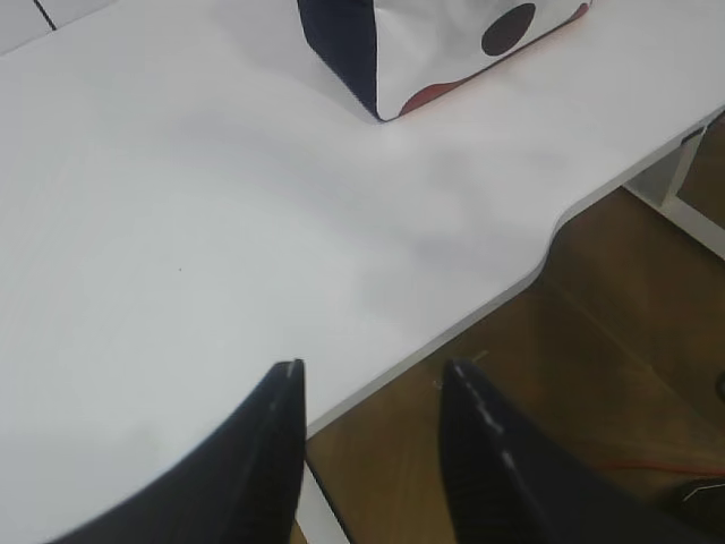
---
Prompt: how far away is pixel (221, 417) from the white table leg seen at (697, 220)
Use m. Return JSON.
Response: {"result_m": 1.164}

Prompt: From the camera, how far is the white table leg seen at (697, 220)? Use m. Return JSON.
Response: {"result_m": 1.182}

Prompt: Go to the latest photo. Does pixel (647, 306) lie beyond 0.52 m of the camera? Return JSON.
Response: {"result": true}

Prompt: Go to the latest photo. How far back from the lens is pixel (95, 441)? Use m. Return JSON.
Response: {"result_m": 0.348}

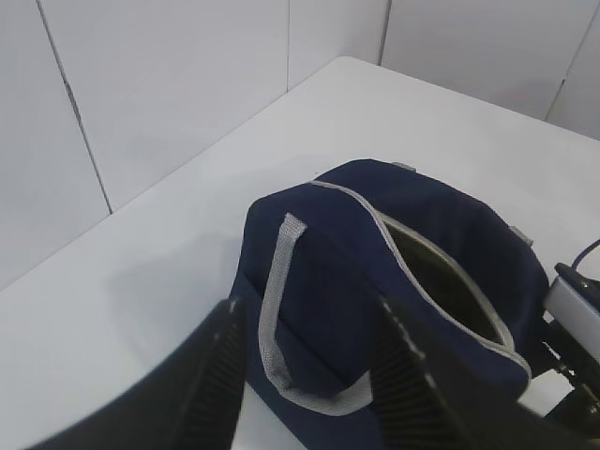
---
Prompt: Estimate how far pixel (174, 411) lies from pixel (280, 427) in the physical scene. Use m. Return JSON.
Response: {"result_m": 0.402}

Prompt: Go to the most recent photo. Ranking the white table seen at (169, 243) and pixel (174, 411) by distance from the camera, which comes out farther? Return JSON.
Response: {"result": "white table seen at (169, 243)"}

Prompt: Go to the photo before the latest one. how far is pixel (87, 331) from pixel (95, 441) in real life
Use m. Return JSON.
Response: {"result_m": 0.082}

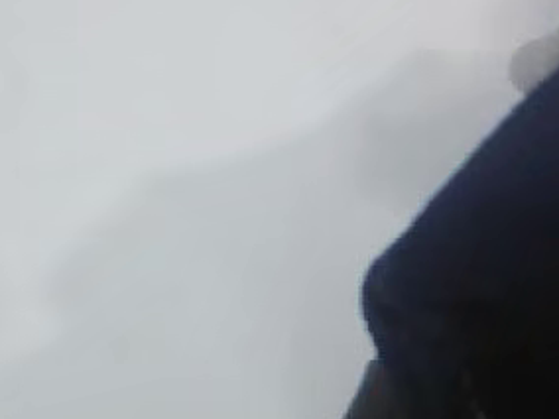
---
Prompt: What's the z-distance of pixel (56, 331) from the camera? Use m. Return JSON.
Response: {"result_m": 0.336}

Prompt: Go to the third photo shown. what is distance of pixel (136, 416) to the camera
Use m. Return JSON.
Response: {"result_m": 0.312}

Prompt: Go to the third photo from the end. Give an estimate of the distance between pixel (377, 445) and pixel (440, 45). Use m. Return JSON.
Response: {"result_m": 0.809}

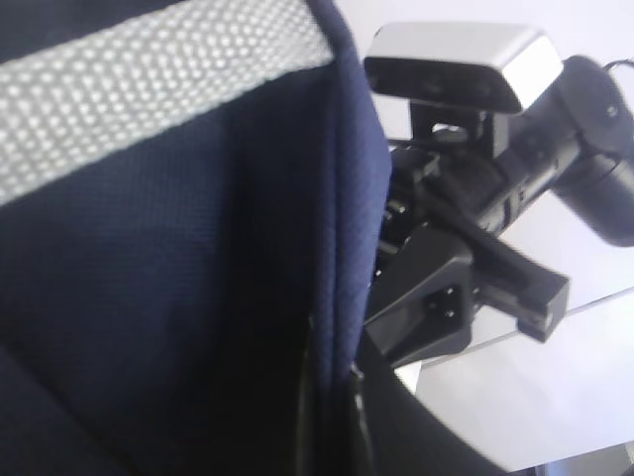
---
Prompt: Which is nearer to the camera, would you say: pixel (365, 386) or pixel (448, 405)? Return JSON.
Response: {"result": "pixel (365, 386)"}

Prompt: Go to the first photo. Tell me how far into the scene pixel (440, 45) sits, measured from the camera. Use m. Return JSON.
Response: {"result_m": 0.409}

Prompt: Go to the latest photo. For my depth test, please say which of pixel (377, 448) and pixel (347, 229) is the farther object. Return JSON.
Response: {"result": "pixel (347, 229)"}

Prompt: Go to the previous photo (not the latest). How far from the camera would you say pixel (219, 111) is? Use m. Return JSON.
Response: {"result_m": 0.385}

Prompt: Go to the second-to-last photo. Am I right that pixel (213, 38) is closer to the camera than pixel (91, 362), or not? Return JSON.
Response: {"result": false}

